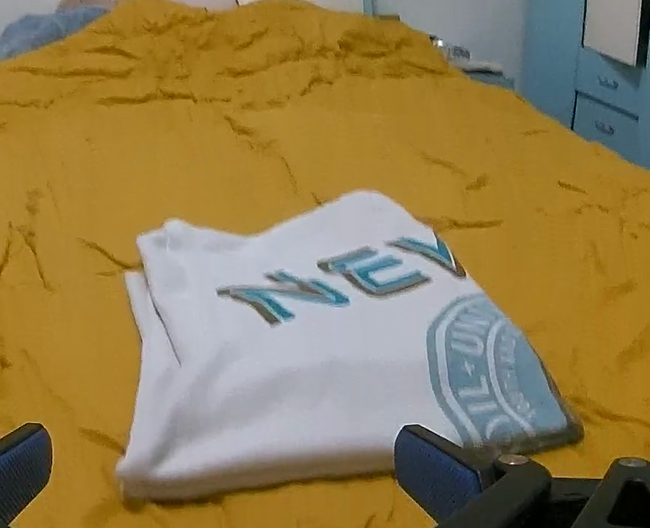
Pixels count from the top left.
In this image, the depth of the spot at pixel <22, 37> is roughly one hundred thirty-five centimetres.
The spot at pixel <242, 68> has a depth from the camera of one hundred thirty-six centimetres.
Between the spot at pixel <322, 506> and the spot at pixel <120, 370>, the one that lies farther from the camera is the spot at pixel <120, 370>.
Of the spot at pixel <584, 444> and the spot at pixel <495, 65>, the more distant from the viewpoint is the spot at pixel <495, 65>.
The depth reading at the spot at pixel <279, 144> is seventy-eight centimetres.
